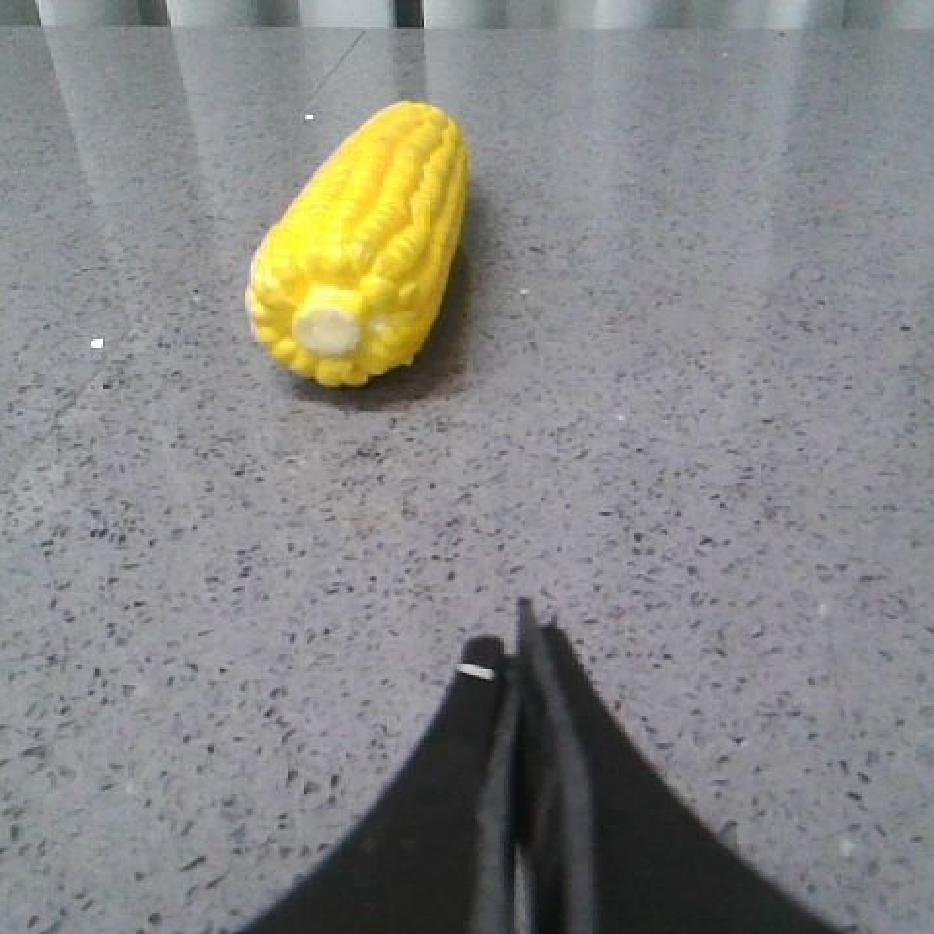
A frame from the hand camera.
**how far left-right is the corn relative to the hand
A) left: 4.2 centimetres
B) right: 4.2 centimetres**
A

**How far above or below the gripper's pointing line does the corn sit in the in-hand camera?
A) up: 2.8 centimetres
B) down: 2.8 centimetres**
A

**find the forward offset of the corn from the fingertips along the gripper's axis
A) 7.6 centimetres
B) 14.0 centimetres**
B

